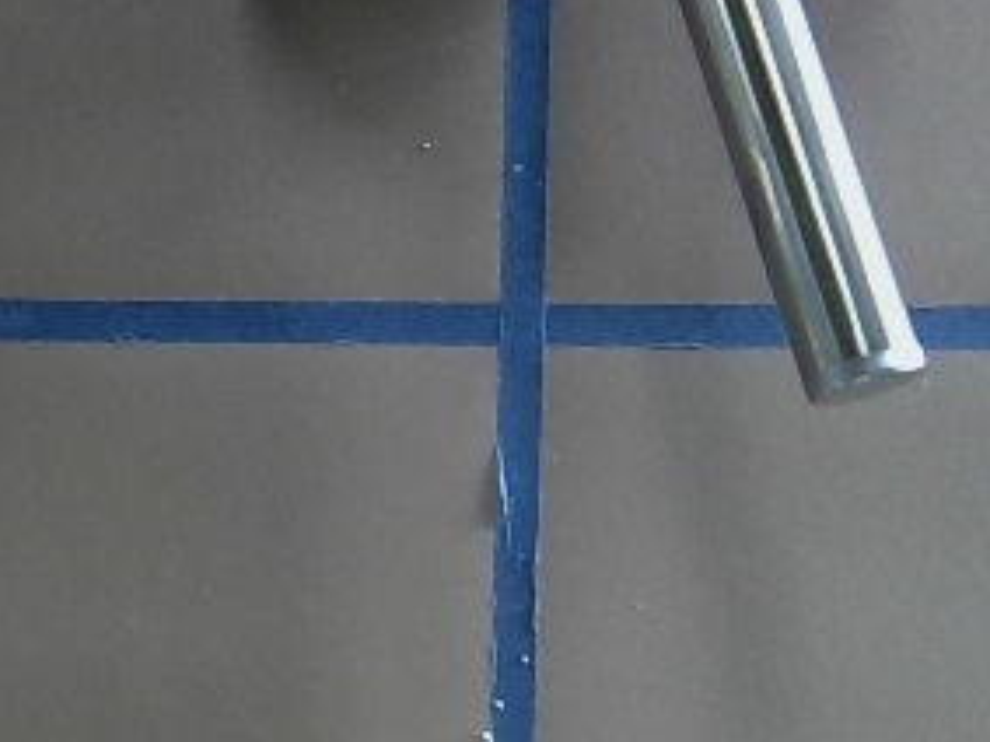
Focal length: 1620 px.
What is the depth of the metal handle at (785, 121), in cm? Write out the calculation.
Physical size ≈ 1.7 cm
Opposite edges: (730, 140), (833, 106)
Size in the image = √((833 - 730)² + (140 - 106)²) = 108 px
Depth = focal length × physical size / size in the image = 1620 × 1.7 / 108 = 25.5 cm
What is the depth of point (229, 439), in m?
0.376
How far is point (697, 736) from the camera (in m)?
0.365
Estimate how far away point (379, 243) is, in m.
0.373
